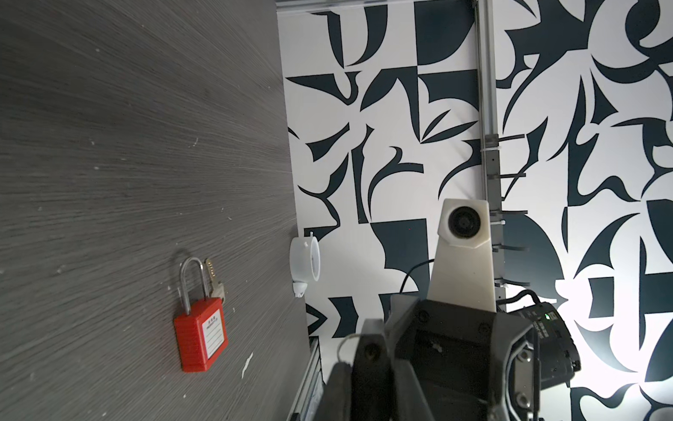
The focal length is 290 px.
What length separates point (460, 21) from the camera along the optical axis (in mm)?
621

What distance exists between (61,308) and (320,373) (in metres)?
0.640

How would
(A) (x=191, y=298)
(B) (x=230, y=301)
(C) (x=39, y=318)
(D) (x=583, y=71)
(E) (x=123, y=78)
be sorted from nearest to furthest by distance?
(C) (x=39, y=318), (E) (x=123, y=78), (A) (x=191, y=298), (B) (x=230, y=301), (D) (x=583, y=71)

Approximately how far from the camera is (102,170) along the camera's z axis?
0.200m

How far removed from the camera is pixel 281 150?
0.573 metres

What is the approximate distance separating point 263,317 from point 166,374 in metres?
0.187

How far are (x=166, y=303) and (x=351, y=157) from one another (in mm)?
500

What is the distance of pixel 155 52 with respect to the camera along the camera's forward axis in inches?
10.02

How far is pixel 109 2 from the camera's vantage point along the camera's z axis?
21.5cm

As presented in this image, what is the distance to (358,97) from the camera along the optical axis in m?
0.663

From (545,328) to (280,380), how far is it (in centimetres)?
38.9

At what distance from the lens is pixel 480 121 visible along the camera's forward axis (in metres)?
0.625

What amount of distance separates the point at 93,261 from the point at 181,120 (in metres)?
0.139

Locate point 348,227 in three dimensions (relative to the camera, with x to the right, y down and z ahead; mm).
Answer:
(33, 38, 688)

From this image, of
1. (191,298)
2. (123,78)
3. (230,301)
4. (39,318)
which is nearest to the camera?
(39,318)

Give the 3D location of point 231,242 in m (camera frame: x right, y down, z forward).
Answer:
(-0.119, 0.035, 0.350)

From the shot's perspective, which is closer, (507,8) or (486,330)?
(486,330)

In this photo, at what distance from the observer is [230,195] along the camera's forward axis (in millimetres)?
357

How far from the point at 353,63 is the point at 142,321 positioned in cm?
61.2

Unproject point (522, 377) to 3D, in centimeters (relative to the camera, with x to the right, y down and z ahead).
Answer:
(11.2, 9.4, 15.9)

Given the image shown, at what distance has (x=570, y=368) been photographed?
0.206m

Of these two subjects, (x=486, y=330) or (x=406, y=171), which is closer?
(x=486, y=330)

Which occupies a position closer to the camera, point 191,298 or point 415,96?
point 191,298
